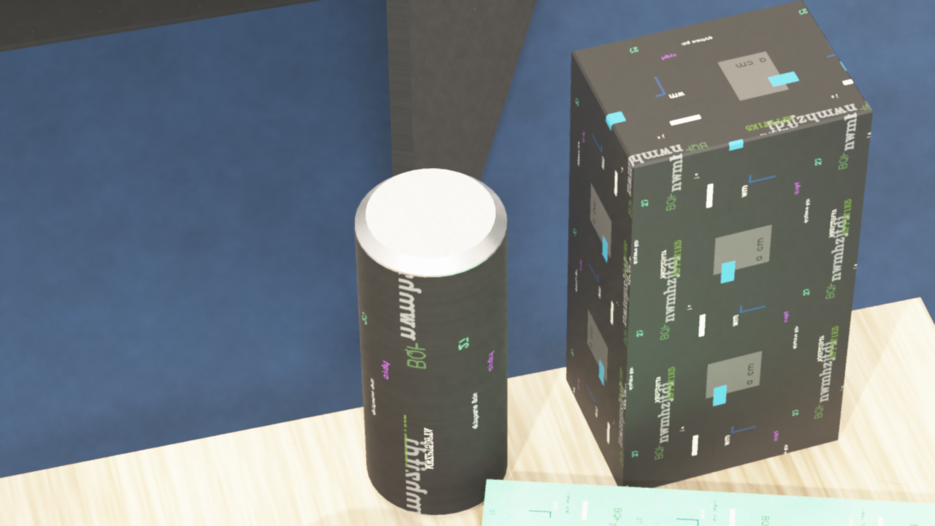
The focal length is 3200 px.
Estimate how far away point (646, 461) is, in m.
1.183
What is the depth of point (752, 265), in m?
1.128
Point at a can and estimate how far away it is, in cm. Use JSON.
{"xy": [433, 340], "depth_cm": 111.6}
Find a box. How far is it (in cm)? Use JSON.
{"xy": [712, 242], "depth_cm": 111.3}
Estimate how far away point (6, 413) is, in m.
2.156
